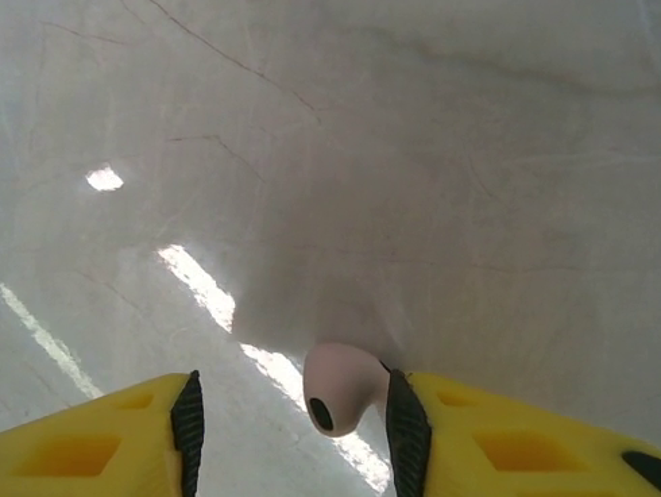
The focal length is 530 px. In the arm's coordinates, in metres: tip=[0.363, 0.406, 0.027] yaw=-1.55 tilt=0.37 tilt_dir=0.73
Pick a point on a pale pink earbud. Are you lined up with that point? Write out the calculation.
Pale pink earbud: pixel (347, 381)
Spot straight below the gripper: (302, 380)
Offset right in the picture ≈ 0.009 m
Offset up in the picture ≈ 0.005 m
Picture right, in the arm's axes = (cos(yaw), sin(yaw)) = (cos(-1.55), sin(-1.55)) = (0.021, -1.000)
Picture up, in the arm's axes = (-sin(yaw), cos(yaw)) = (1.000, 0.021)
Move = offset right × picture right + offset up × picture up = 0.009 × (0.021, -1.000) + 0.005 × (1.000, 0.021) = (0.005, -0.009) m
Goal = tip + move = (0.363, 0.406) + (0.005, -0.009) = (0.368, 0.397) m
Length of the move = √(0.005² + (-0.009)²) = 0.010 m
Lined up (within 0.02 m)? 0.010 < 0.02, so yes
